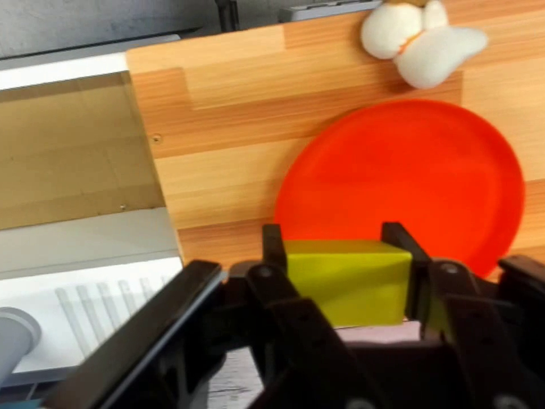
The camera is separated from the orange-red plate at pixel [402, 175] by 31.4 centimeters.
Along the camera's viewing axis, the yellow block at pixel [348, 279] is 14.5 centimeters out.
The spot at pixel [255, 61] sits 27.5 centimeters from the camera.
